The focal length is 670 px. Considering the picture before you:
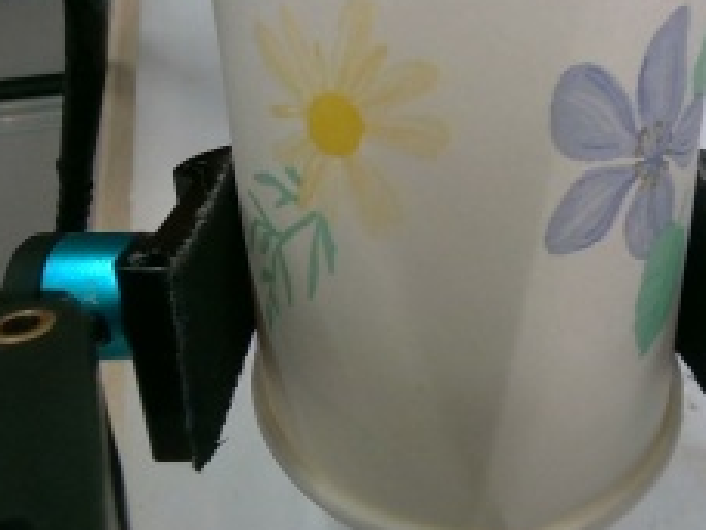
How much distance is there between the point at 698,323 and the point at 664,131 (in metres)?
0.03

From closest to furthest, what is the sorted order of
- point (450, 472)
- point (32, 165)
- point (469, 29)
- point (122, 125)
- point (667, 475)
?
1. point (469, 29)
2. point (450, 472)
3. point (667, 475)
4. point (122, 125)
5. point (32, 165)

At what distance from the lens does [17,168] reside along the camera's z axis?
1.32 meters

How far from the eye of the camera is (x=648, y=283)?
80mm

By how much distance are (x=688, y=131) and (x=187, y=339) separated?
0.06 metres

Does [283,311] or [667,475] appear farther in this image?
[667,475]

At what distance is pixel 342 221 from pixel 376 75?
0.056ft

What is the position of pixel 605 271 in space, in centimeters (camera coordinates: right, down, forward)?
(2.9, 0.1, 7.6)

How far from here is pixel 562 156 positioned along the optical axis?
2.72 inches

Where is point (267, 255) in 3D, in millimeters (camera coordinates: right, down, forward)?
(-11, -1, 87)

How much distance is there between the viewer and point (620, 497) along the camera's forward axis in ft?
0.29

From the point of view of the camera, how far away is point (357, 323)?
0.264 ft

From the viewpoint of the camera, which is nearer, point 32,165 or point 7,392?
point 7,392

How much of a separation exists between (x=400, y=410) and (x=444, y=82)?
4.0 centimetres

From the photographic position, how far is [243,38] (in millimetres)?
76

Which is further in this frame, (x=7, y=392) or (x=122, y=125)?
(x=122, y=125)

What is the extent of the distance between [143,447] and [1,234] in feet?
3.83

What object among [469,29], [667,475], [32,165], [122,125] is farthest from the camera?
[32,165]

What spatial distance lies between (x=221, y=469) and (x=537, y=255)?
0.13 meters

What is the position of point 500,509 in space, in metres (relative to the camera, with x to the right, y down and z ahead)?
(0.019, 0.031, 0.085)

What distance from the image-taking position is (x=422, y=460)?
8.5cm

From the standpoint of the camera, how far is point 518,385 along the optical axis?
79mm

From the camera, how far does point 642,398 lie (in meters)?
0.09
